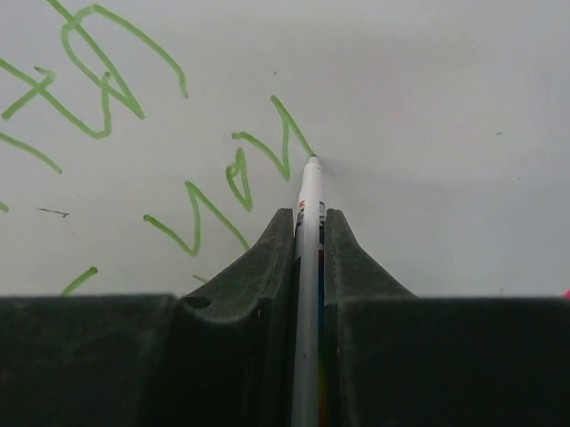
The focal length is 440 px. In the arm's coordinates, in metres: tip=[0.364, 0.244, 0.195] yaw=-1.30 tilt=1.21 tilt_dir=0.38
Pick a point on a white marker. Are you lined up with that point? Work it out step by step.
White marker: at (304, 399)
Going straight down, the gripper lands at: (313, 221)
Error right in the image ≈ 0.017 m, after correcting for the viewing angle (in raw pixels, the point is left of the landing spot)
Error up in the image ≈ -0.045 m
Image right, in the arm's axes = (cos(yaw), sin(yaw)) = (cos(-1.30), sin(-1.30)) = (0.267, -0.964)
Image up, in the arm's axes = (-sin(yaw), cos(yaw)) = (0.964, 0.267)
Move = error right × image right + error up × image up = 0.017 × (0.267, -0.964) + (-0.045) × (0.964, 0.267) = (-0.039, -0.028) m
Goal = tip + move = (0.364, 0.244) + (-0.039, -0.028) = (0.325, 0.216) m
Distance to move = √((-0.039)² + (-0.028)²) = 0.048 m
Lined up (within 0.02 m)? 0.048 ≥ 0.02, so no
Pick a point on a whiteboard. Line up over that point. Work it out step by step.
Whiteboard: at (409, 33)
Going straight down, the gripper lands at: (313, 221)
Error right in the image ≈ 0.036 m
Error up in the image ≈ 0.080 m
Image right, in the arm's axes = (cos(yaw), sin(yaw)) = (cos(-1.30), sin(-1.30)) = (0.267, -0.964)
Image up, in the arm's axes = (-sin(yaw), cos(yaw)) = (0.964, 0.267)
Move = error right × image right + error up × image up = 0.036 × (0.267, -0.964) + 0.080 × (0.964, 0.267) = (0.087, -0.013) m
Goal = tip + move = (0.364, 0.244) + (0.087, -0.013) = (0.451, 0.231) m
Distance to move = √(0.087² + (-0.013)²) = 0.088 m
Lined up to begin with (within 0.02 m)? 0.088 ≥ 0.02, so no
